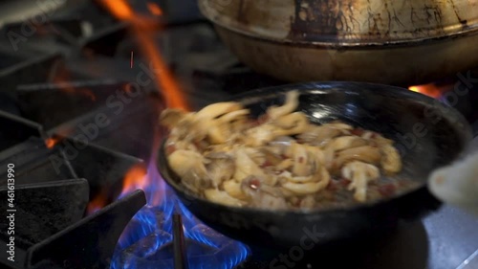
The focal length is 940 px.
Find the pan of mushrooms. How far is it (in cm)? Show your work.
Pixel: (310, 160)
Edges: (161, 171), (465, 148)
Size in the image = sqrt((465 - 161)**2 + (171 - 148)**2) = 305 px
True size ~ 27.3 cm
Distance from the camera = focal length * true size / size in the image = 940 * 27.3 / 305 = 84.1 cm
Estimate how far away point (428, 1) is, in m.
0.92
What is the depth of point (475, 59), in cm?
97.7
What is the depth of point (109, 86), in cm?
114.6
